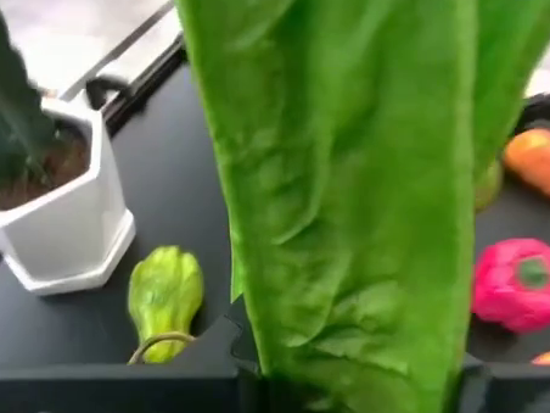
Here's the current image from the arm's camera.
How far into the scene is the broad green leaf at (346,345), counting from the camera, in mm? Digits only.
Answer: 61
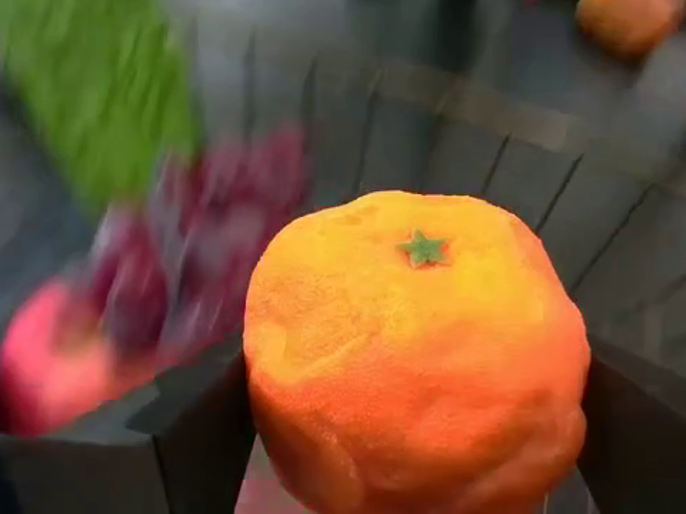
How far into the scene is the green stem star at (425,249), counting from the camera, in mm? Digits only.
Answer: 83
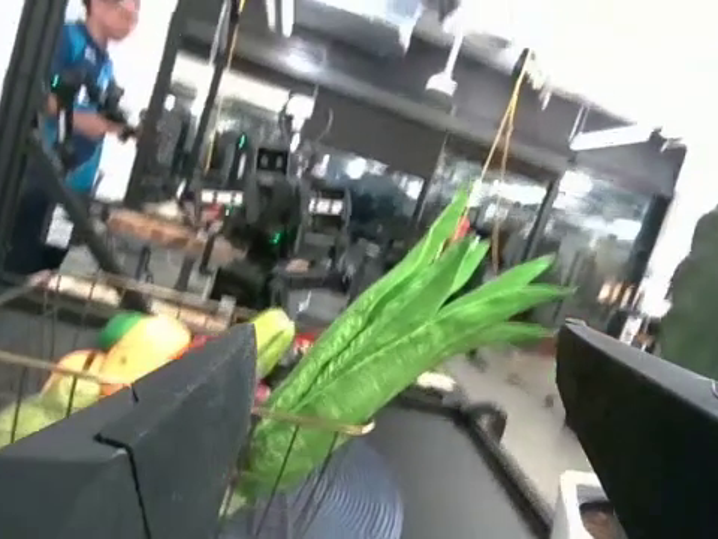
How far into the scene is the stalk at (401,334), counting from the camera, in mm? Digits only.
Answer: 311
